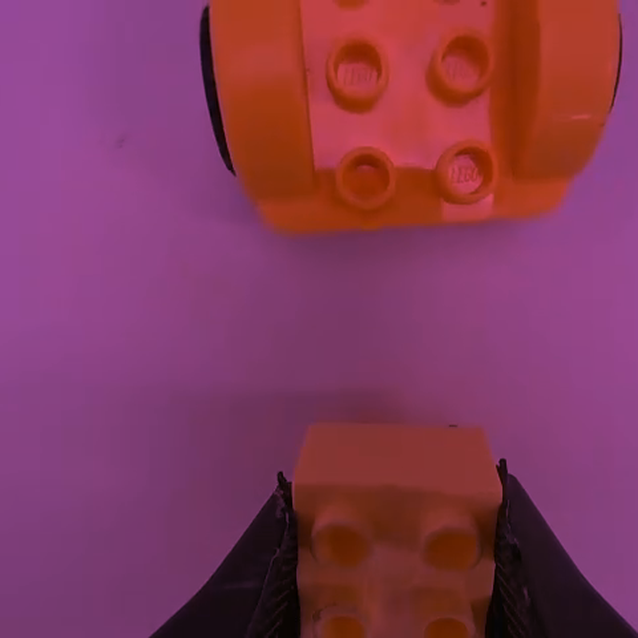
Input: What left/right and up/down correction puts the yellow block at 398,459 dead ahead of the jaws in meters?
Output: Right 0.004 meters, then up 0.015 meters
